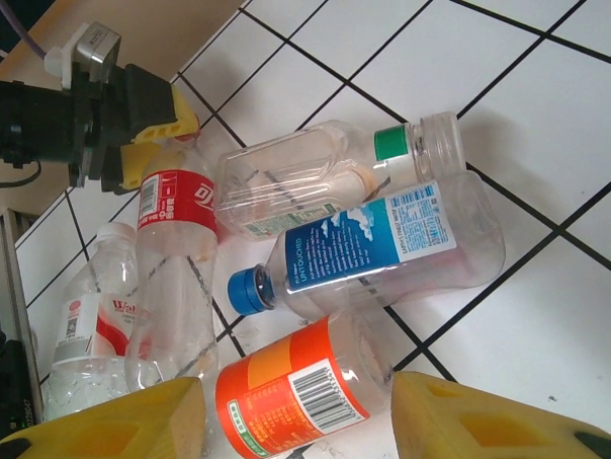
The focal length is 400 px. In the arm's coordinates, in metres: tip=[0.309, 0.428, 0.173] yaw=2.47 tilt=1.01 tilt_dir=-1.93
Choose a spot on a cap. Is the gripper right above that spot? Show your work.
Cap: pixel (243, 296)
Spot straight below the gripper: (422, 426)
Error right in the picture: about -0.091 m
Error up in the picture: about 0.079 m
Picture right, in the arm's axes = (cos(yaw), sin(yaw)) = (cos(2.47), sin(2.47)) = (-0.783, 0.622)
Picture up, in the arm's axes = (-sin(yaw), cos(yaw)) = (-0.622, -0.783)
Move = error right * picture right + error up * picture up = -0.091 * (-0.783, 0.622) + 0.079 * (-0.622, -0.783) = (0.022, -0.118) m
Goal = tip + move = (0.309, 0.428) + (0.022, -0.118) = (0.331, 0.310) m
Length of the move = sqrt(0.022^2 + (-0.118)^2) = 0.120 m
Lined up (within 0.02 m)? 0.120 >= 0.02, so no
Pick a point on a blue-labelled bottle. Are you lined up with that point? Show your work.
Blue-labelled bottle: pixel (430, 238)
Spot straight below the gripper: (422, 426)
Error right in the picture: about 0.029 m
Error up in the picture: about 0.081 m
Picture right, in the arm's axes = (cos(yaw), sin(yaw)) = (cos(2.47), sin(2.47)) = (-0.783, 0.622)
Picture up, in the arm's axes = (-sin(yaw), cos(yaw)) = (-0.622, -0.783)
Move = error right * picture right + error up * picture up = 0.029 * (-0.783, 0.622) + 0.081 * (-0.622, -0.783) = (-0.073, -0.045) m
Goal = tip + move = (0.309, 0.428) + (-0.073, -0.045) = (0.236, 0.383) m
Length of the move = sqrt((-0.073)^2 + (-0.045)^2) = 0.086 m
Lined up (within 0.02 m)? 0.086 >= 0.02, so no
